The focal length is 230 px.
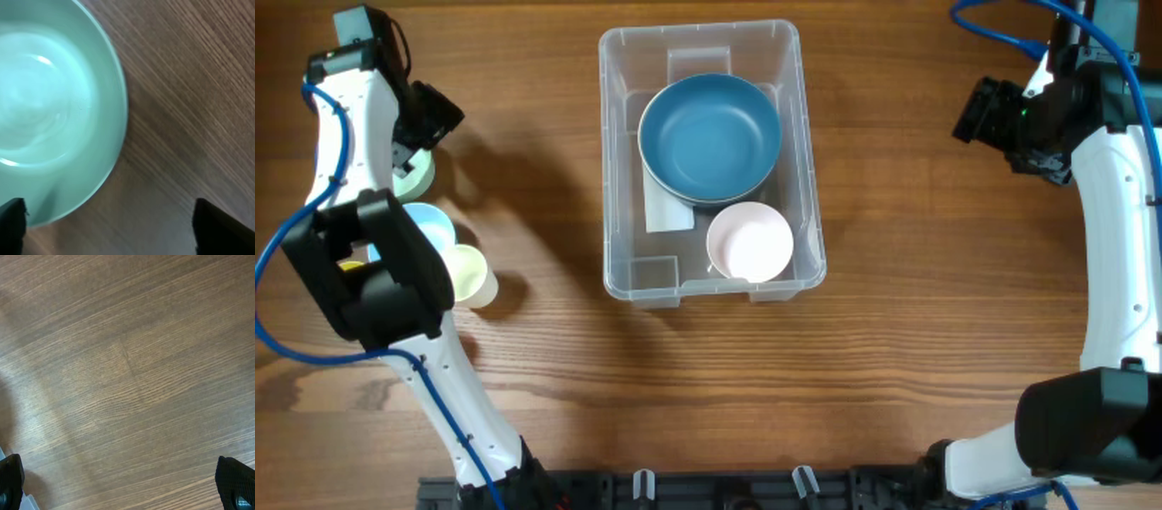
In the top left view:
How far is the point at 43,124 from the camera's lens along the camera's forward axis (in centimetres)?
14.9

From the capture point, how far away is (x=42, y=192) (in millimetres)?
135

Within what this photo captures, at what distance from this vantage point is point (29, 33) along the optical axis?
13.8 cm

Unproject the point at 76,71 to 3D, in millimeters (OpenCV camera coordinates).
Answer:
(-32, -35, 145)

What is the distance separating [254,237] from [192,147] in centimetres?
10.2

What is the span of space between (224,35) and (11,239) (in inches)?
6.39

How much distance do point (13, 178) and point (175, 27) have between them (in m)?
0.142

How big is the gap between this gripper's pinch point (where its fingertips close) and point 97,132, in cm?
6.2

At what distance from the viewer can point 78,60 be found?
14.4 cm

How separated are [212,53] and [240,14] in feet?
0.095

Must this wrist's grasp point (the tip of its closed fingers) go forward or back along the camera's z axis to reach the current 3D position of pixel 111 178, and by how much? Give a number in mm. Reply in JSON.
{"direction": "forward", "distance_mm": 68}

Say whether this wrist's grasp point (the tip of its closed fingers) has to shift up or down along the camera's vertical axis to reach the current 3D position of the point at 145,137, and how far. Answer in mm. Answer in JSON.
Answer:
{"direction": "up", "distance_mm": 27}

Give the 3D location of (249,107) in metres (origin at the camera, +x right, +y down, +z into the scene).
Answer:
(0.083, -0.014, 0.164)

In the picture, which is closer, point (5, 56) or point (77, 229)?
point (5, 56)

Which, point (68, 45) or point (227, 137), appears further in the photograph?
point (227, 137)

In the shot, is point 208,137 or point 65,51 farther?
point 208,137

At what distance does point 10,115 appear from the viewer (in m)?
0.146

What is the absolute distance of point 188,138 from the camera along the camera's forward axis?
164 mm

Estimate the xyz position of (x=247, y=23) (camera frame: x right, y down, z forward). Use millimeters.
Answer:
(77, -67, 153)

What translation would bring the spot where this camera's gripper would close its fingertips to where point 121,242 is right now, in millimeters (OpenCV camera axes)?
(3, 53, 79)

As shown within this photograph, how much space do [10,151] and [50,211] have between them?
0.057 meters

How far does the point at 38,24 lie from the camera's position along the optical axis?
0.137 meters

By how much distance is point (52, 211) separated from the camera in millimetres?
120

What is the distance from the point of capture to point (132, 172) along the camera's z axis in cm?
16.3

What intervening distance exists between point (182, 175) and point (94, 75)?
9.3cm
